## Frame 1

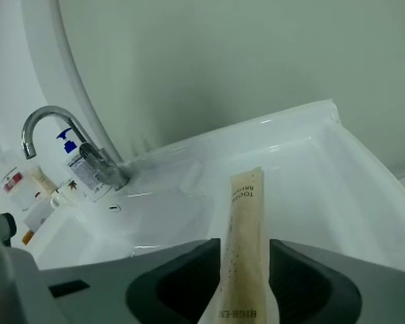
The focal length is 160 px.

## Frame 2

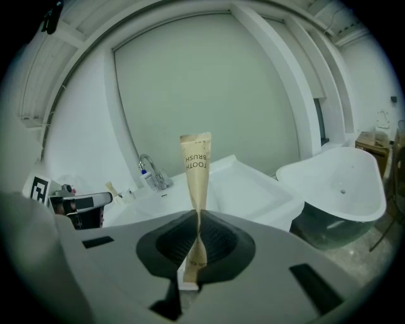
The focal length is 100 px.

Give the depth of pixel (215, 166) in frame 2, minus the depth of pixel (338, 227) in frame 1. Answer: 20.6 inches.
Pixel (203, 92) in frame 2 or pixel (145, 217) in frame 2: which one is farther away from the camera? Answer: Pixel (203, 92) in frame 2.
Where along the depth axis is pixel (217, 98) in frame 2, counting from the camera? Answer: 25.7 inches.
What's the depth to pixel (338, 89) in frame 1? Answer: 10.4 inches.
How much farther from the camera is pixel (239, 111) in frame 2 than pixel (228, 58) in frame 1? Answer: 13.4 inches.
